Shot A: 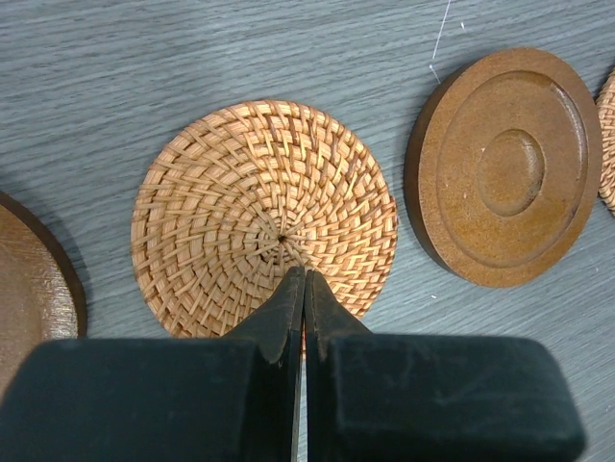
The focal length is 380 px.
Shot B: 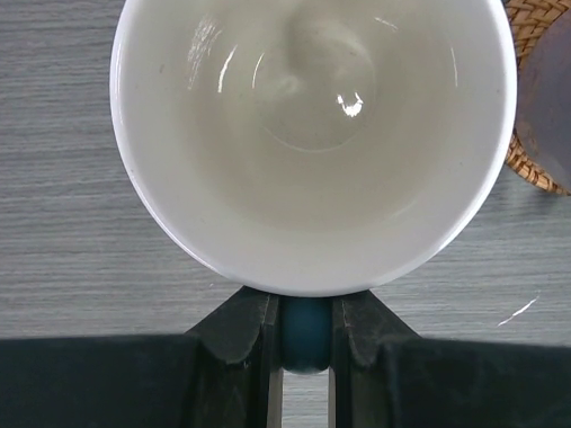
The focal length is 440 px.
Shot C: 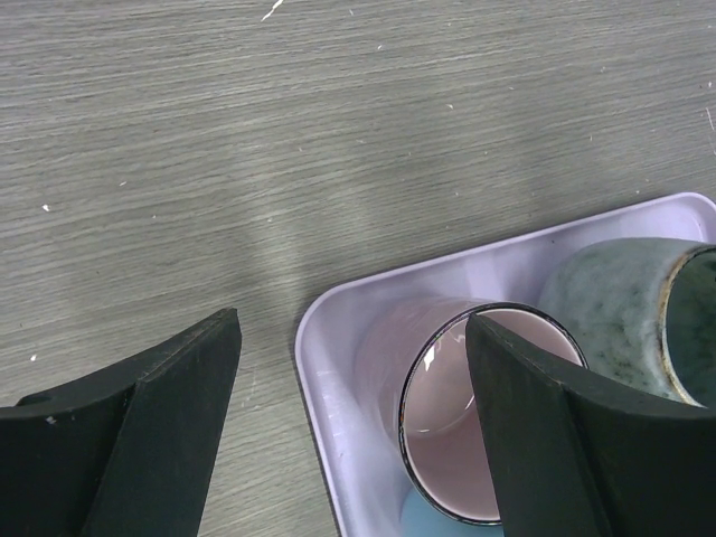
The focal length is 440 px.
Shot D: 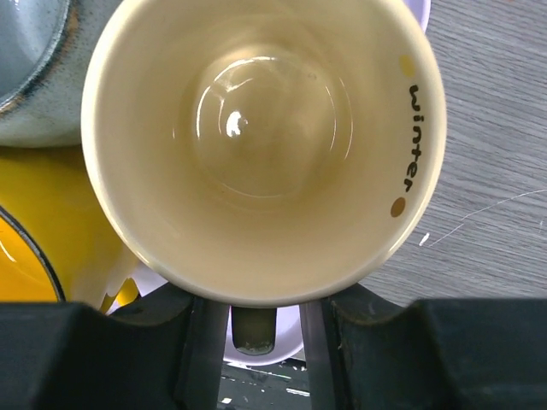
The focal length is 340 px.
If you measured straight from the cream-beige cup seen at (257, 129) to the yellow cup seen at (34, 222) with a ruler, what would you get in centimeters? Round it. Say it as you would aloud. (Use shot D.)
Eight centimetres.
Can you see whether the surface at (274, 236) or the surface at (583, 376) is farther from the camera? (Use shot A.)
The surface at (583, 376).
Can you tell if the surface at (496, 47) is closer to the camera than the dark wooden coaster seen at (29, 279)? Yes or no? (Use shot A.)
No.
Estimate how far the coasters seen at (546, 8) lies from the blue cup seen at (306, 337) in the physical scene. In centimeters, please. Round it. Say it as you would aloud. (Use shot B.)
Seventeen centimetres.
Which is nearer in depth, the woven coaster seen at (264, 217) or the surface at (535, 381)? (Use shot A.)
The surface at (535, 381).
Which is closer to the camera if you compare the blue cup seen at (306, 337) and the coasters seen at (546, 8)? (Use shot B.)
The blue cup.
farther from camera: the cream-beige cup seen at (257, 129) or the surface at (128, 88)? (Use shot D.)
The cream-beige cup seen at (257, 129).
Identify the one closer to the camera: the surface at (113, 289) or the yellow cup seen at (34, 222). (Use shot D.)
The yellow cup seen at (34, 222).
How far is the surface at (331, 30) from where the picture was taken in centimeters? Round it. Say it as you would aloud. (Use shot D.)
Nine centimetres.
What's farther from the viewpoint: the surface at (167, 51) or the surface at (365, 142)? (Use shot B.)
The surface at (365, 142).
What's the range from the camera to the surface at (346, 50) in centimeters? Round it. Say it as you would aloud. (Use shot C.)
Twenty-five centimetres.
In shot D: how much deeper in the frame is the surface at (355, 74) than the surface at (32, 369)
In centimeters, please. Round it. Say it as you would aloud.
Seven centimetres.
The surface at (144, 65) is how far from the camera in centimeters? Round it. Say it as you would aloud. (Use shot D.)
Eight centimetres.
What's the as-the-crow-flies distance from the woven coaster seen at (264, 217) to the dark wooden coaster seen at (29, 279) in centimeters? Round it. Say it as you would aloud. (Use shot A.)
Eight centimetres.
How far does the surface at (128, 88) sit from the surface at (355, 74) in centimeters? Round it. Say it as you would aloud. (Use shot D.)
Six centimetres.
